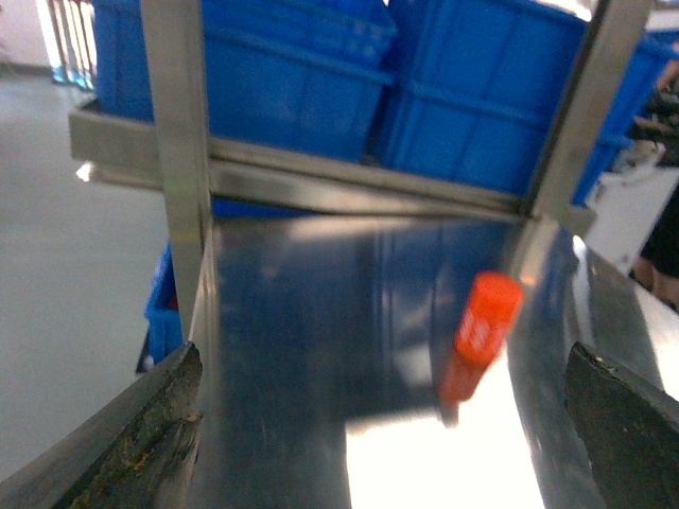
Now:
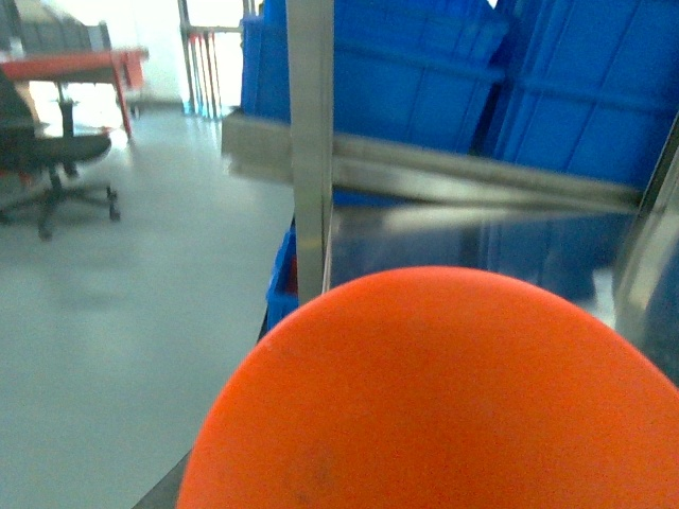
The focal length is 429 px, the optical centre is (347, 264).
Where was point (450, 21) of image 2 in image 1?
[336, 17]
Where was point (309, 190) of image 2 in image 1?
[182, 200]
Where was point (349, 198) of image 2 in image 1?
[232, 209]
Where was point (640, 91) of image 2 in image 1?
[520, 104]
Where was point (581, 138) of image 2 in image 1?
[469, 146]
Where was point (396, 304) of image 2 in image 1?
moved
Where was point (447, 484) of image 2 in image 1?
out of view
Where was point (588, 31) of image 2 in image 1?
[473, 41]
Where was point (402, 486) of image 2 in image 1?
out of view
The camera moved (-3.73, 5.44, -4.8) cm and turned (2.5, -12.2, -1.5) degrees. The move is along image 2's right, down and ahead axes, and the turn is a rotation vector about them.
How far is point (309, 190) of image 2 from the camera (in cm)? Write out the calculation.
Match in image 1: (182, 200)
Lens distortion: small
With the camera's turn undone = (182, 200) rotated by (-2.5, 12.2, 1.5) degrees = (282, 219)
Disparity in y = 219 − 190 = 29 px
Pixels from centre = 219 − 264 = -45 px
Depth = (focal length × move down − pixels from centre × move ahead) / disparity = (429 × 5.44 − (-45) × (-4.8)) / 29 = (2333.76 − 216) / 29 = 2117.76 / 29 = 73.0 cm
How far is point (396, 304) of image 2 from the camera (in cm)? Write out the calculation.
Match in image 1: it moved, so can't triangulate
Estimated depth ≈ 7.3 cm
